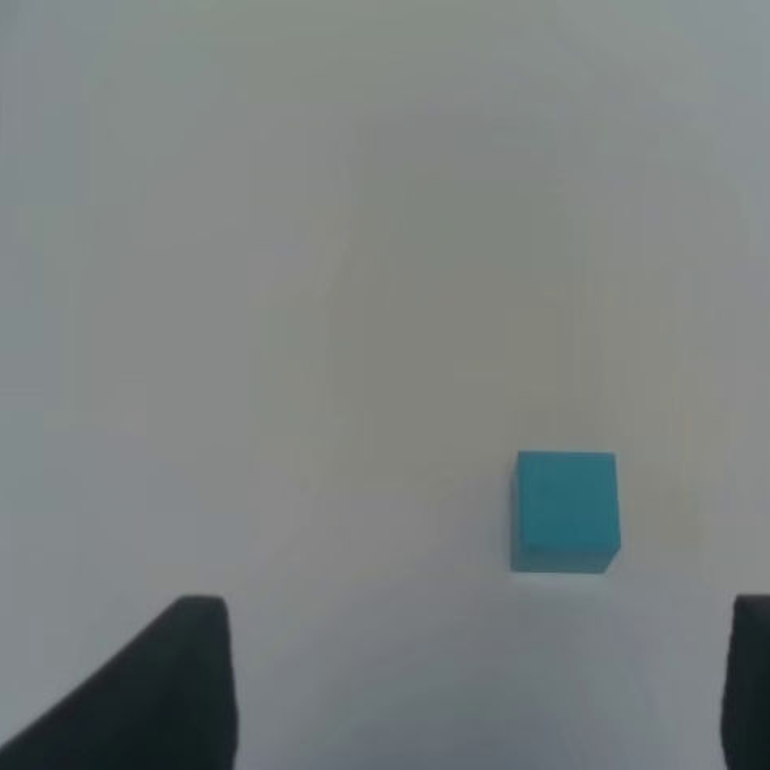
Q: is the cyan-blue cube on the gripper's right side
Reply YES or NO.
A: YES.
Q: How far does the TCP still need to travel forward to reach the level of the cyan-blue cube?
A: 217 millimetres.
